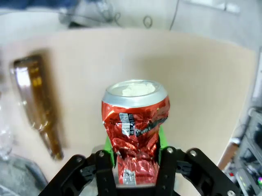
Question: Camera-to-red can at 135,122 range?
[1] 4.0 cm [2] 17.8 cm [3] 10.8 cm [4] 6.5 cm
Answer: 3

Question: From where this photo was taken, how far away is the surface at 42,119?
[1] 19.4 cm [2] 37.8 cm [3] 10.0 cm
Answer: 1

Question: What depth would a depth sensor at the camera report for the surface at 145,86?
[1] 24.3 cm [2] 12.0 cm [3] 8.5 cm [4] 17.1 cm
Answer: 2

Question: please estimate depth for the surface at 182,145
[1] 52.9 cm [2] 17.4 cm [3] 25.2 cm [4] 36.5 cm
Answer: 3

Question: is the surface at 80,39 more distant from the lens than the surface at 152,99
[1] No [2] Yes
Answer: 2

